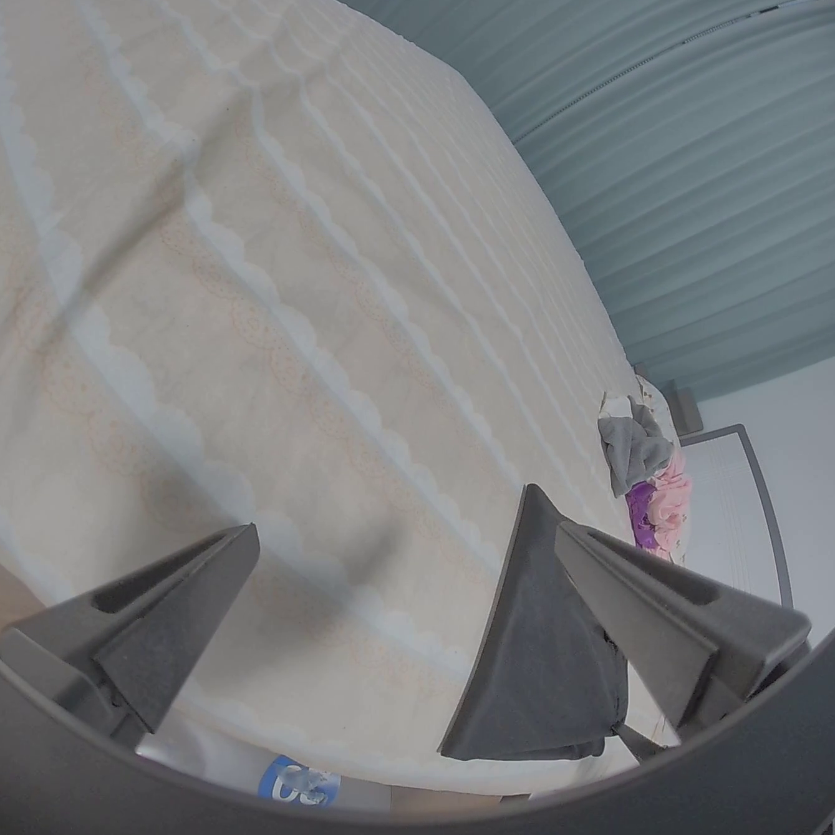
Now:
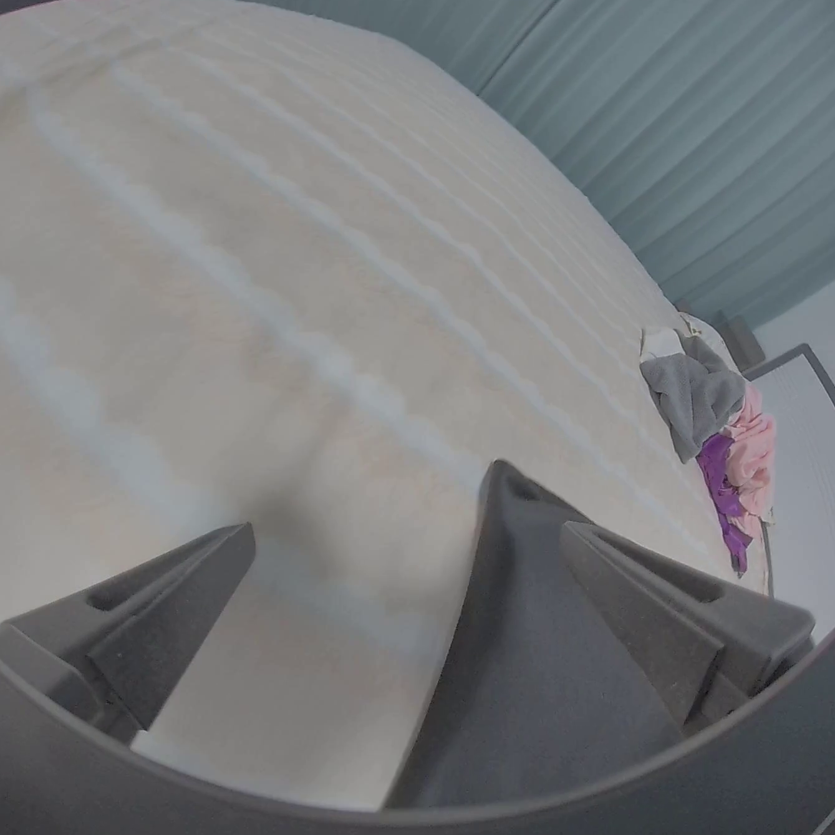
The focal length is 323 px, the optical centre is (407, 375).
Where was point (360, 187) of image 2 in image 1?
[466, 276]
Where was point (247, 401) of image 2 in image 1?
[437, 424]
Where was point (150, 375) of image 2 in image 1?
[399, 405]
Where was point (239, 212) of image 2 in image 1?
[418, 296]
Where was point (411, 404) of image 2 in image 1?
[492, 433]
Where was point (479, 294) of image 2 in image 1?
[519, 365]
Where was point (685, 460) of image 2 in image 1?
[617, 495]
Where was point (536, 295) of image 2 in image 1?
[546, 365]
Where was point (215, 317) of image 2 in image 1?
[420, 372]
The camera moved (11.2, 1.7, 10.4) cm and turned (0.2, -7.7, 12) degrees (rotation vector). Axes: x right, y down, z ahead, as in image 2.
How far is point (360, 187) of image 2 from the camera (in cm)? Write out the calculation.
Same point in image 1: (466, 276)
Lens distortion: too large to triangulate
Estimated depth ≈ 20.2 cm
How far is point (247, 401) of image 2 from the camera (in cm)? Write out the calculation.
Same point in image 1: (437, 424)
Lens distortion: too large to triangulate
Estimated depth ≈ 10.7 cm
